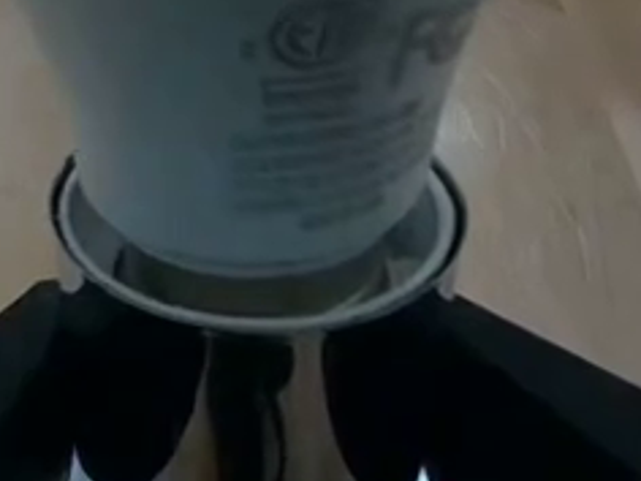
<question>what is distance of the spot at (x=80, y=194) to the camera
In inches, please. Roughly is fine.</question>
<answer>3 inches</answer>
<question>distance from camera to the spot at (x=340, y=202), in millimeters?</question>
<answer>71 millimeters</answer>
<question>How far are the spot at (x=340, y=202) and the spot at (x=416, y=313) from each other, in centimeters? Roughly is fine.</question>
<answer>2 centimeters</answer>
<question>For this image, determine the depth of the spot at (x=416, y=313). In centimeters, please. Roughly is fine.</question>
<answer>9 centimeters</answer>
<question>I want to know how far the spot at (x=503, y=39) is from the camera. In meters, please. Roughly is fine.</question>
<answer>0.30 meters</answer>
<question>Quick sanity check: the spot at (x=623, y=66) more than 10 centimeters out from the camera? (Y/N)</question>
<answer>Y</answer>
